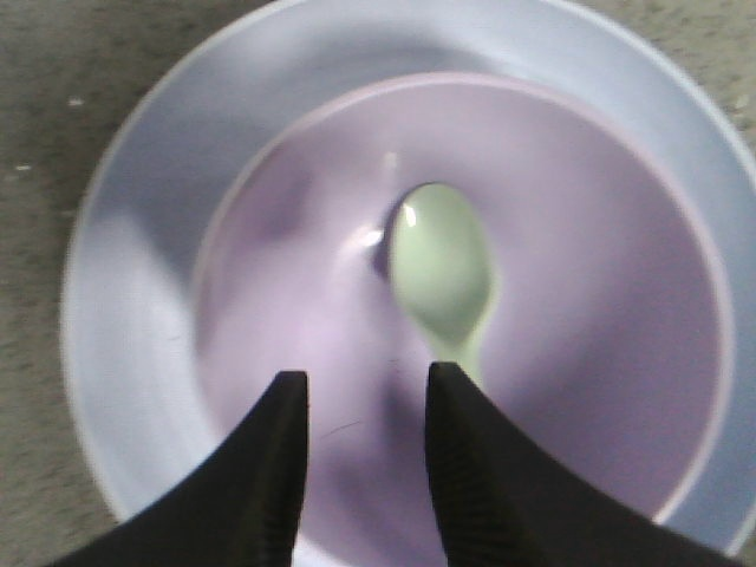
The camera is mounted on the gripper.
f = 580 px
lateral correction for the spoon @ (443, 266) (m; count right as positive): +0.027
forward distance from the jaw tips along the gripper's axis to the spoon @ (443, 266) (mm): 74
